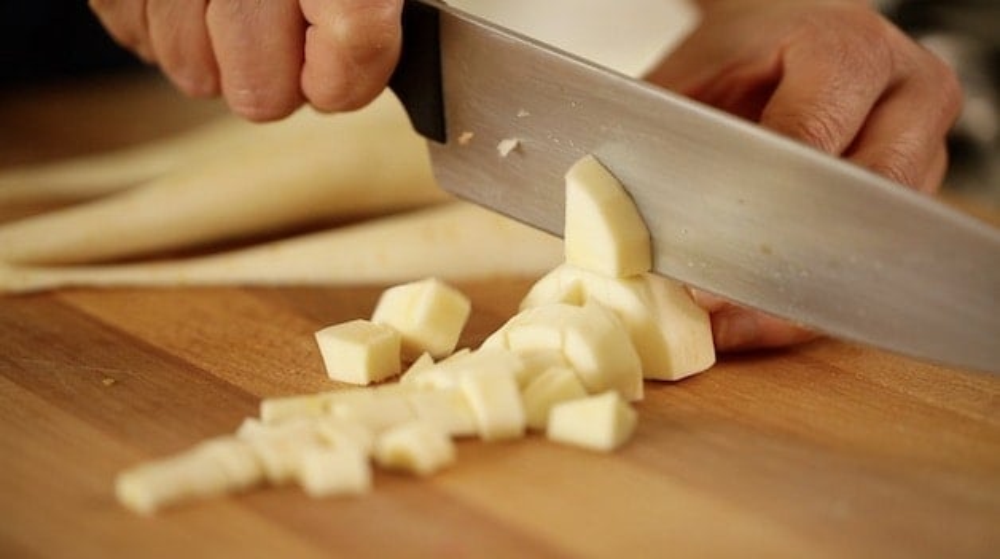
- Compute the depth of the parsnip seen at (360, 351) in camera coordinates. In mm, please.
- 458 millimetres
- Depth order question: does the parsnip slice seen at (602, 223) come after pixel (123, 222) going away from the camera?
- nope
- Under 200 millimetres from the camera, pixel (836, 365)?
- nope
- How far would I have to move to get from the parsnip slice seen at (602, 223) to the parsnip seen at (360, 351) in a straight line? In mm, please.
- 61 millimetres
- Please tell me the depth of pixel (212, 290) as seen from the camera. In mm, please.
- 531 millimetres
- What's the depth to pixel (875, 147)? In mm, please.
- 507 millimetres
